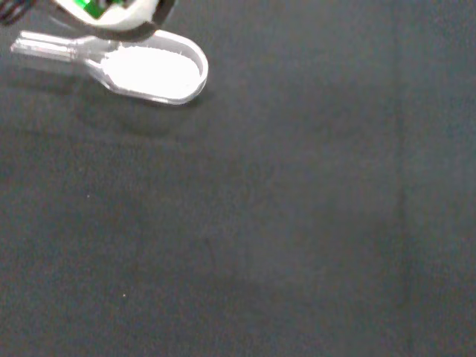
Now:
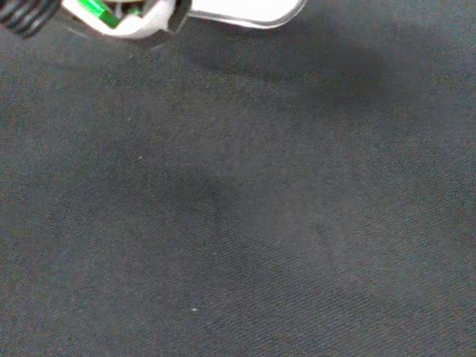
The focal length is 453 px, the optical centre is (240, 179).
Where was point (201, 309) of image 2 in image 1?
[129, 295]
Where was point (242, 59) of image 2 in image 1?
[161, 125]
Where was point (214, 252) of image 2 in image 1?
[138, 258]
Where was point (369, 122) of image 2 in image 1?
[244, 169]
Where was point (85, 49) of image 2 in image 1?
[47, 119]
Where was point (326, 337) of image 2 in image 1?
[207, 308]
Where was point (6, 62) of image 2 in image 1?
out of view
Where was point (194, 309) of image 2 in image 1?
[124, 295]
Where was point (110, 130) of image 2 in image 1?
[67, 178]
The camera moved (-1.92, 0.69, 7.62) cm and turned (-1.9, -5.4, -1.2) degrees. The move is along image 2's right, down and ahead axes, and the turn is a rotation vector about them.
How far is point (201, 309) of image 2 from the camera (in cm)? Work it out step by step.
In image 1: (129, 295)
Lens distortion: small
Corrected for the turn = (129, 295) rotated by (1.9, 5.4, 1.2) degrees = (172, 275)
Parallax in y = 275 - 309 = -34 px
Pixels from centre = 275 - 179 = 96 px
Depth = (focal length * move down - pixels from centre * move ahead) / parallax = (453 * 0.69 - 96 * 7.62) / (-34) = (312.57 - 731.52) / (-34) = -418.95 / (-34) = 12.3 cm
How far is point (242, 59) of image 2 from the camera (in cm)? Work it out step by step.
In image 1: (161, 125)
Lens distortion: small
Corrected for the turn = (161, 125) rotated by (1.9, 5.4, 1.2) degrees = (205, 109)
Parallax in y = 109 - 59 = 50 px
Pixels from centre = 109 - 179 = -70 px
Depth = (focal length * move down - pixels from centre * move ahead) / parallax = (453 * 0.69 - (-70) * 7.62) / 50 = (312.57 - (-533.4)) / 50 = 845.97 / 50 = 16.9 cm
